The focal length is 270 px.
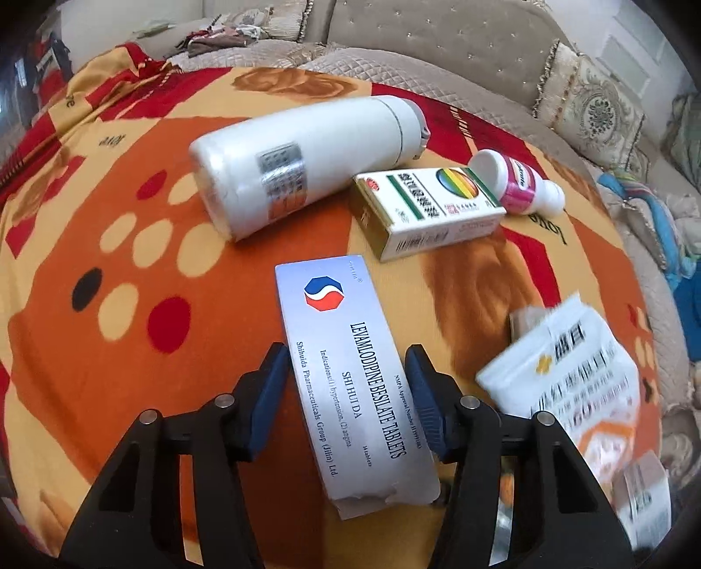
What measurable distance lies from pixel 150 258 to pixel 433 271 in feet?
0.59

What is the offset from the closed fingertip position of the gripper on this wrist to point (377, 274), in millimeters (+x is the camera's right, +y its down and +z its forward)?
(18, -42, 25)

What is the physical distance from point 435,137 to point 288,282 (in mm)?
244

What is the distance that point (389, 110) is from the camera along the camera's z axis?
0.506ft

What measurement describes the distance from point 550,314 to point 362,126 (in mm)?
150

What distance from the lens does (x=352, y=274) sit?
0.14 metres

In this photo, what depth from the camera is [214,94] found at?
0.26m

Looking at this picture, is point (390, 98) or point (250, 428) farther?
point (390, 98)

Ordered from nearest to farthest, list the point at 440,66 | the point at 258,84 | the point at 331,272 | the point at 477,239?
the point at 331,272
the point at 477,239
the point at 258,84
the point at 440,66

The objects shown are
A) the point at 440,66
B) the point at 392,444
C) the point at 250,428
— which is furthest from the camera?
the point at 440,66

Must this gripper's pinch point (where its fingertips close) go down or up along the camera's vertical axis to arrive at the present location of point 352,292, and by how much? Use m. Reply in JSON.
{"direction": "up", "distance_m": 0.032}

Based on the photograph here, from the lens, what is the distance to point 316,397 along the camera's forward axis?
100 mm

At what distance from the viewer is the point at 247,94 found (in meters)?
0.27

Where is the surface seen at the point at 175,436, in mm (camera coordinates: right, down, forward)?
(-54, 47, 62)

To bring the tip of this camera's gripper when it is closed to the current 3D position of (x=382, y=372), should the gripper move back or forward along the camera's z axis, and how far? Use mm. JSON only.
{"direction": "back", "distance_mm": 22}

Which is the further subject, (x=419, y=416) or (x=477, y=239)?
(x=477, y=239)

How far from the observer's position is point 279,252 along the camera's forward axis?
0.15 metres

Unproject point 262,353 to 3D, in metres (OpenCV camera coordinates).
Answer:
(-0.041, 0.033, 0.123)

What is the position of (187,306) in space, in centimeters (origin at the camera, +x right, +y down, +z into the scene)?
(-8.6, 1.1, 12.7)

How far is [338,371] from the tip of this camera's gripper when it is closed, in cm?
2.4

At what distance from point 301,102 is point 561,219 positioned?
334 mm

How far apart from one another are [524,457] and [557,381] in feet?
0.21

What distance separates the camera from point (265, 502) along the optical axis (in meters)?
0.09

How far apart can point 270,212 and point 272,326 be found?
0.193ft

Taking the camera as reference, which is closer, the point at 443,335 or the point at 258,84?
the point at 443,335

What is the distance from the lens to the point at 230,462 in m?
0.06

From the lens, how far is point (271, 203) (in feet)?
0.42
